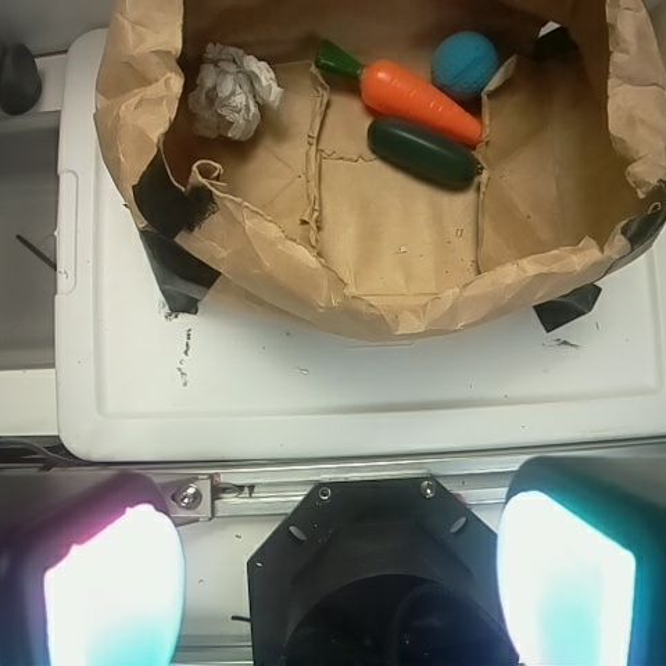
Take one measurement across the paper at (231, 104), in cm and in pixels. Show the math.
Physical size ≈ 5.1 cm
Edges: (219, 137), (251, 54)
Size in pixels = √((251 - 219)² + (137 - 54)²) = 89 px
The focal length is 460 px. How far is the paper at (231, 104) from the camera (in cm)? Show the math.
Distance = focal length · physical size / size in pixels = 460 · 5.1 / 89 = 26.4 cm
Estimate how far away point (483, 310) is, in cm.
16.3
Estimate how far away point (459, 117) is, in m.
0.277
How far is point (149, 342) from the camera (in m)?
0.291
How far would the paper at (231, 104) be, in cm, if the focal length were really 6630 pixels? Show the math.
Distance = focal length · physical size / size in pixels = 6630 · 5.1 / 89 = 379.9 cm
